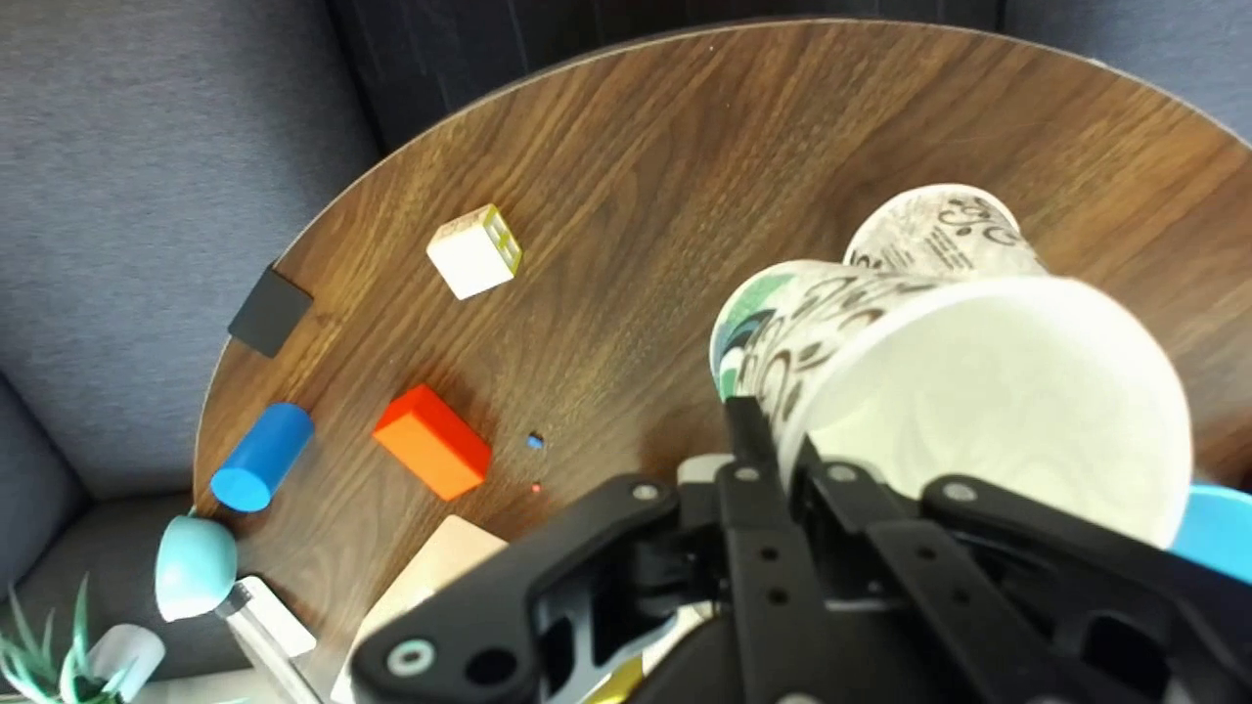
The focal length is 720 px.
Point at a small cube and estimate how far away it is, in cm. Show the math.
Pixel: (477, 252)
Opposite edges: (438, 271), (512, 234)
Span in the image = sqrt((512 - 438)^2 + (271 - 234)^2) = 83 px
Real span: about 3.9 cm
Depth = focal length * real span / span in the image = 720 * 3.9 / 83 = 33.8 cm
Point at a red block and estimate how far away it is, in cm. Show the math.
Pixel: (431, 442)
Opposite edges: (391, 402), (476, 487)
Span in the image = sqrt((476 - 391)^2 + (487 - 402)^2) = 120 px
Real span: about 6.7 cm
Depth = focal length * real span / span in the image = 720 * 6.7 / 120 = 40.2 cm
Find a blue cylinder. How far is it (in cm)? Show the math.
Pixel: (262, 456)
Opposite edges: (228, 506), (304, 409)
Span in the image = sqrt((304 - 228)^2 + (506 - 409)^2) = 123 px
Real span: about 6.5 cm
Depth = focal length * real span / span in the image = 720 * 6.5 / 123 = 38.0 cm
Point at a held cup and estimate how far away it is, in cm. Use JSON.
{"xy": [1017, 410], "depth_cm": 18.7}
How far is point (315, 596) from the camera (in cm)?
50.4
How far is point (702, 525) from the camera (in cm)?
12.1
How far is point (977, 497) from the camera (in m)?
0.119
